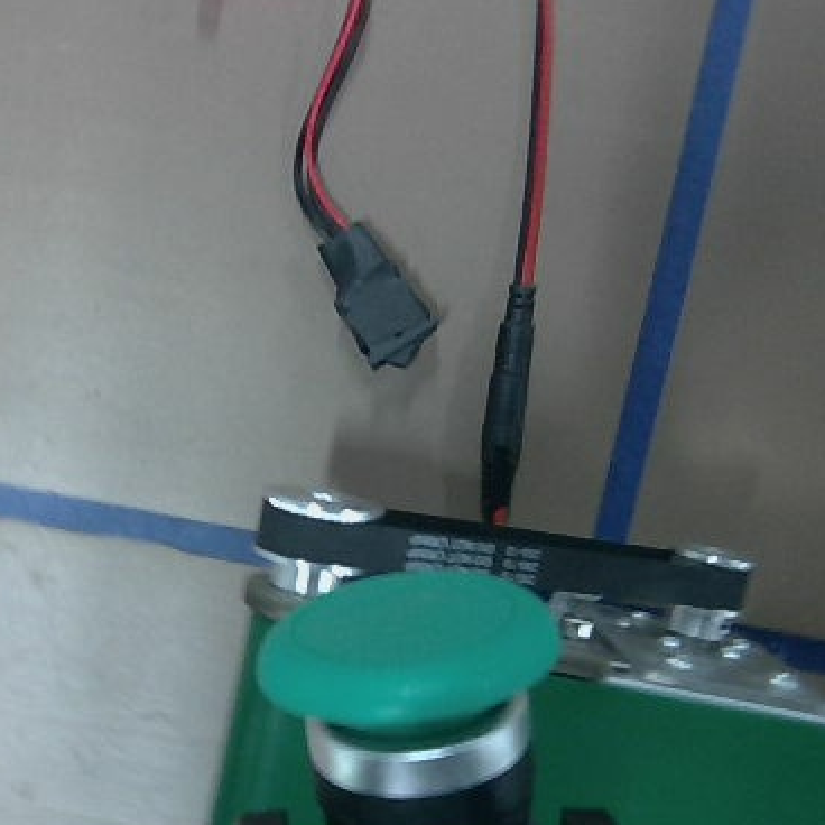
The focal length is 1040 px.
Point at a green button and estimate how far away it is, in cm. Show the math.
Location: (395, 653)
Opposite edges: (261, 652), (557, 652)
Apparent span = 557 - 261 = 296 px
True span ≈ 3.9 cm
Depth = focal length * true span / apparent span = 1040 * 3.9 / 296 = 13.7 cm
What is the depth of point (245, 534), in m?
0.29
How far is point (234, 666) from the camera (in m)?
0.30
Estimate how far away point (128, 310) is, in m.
0.28
